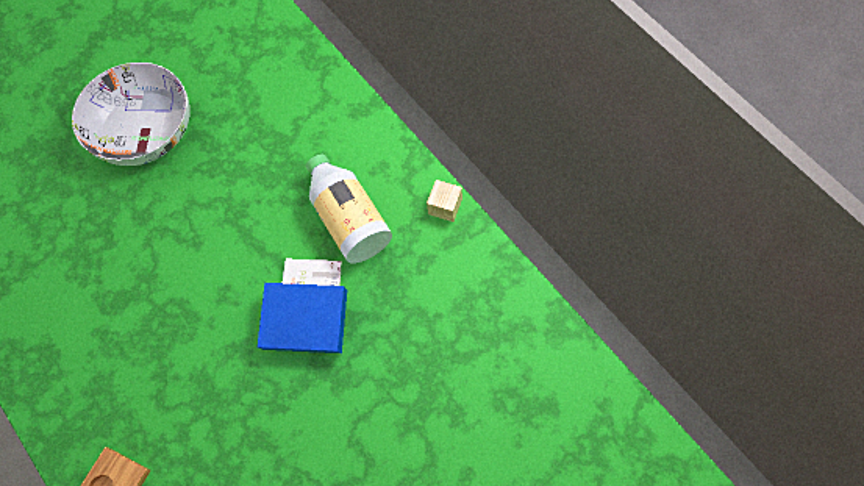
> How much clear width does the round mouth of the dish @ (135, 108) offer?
15 cm
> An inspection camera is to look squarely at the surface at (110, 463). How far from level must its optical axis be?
89 degrees
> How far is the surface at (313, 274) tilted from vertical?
90 degrees
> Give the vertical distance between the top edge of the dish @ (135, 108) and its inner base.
4 cm
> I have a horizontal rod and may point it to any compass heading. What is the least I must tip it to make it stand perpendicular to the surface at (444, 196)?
90 degrees
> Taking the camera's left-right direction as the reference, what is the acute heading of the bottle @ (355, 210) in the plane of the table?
59 degrees
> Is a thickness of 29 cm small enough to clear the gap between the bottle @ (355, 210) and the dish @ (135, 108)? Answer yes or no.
no
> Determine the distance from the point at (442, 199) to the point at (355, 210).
11 cm
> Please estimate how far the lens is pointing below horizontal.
68 degrees
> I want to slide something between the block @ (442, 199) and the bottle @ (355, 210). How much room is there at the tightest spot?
6 cm
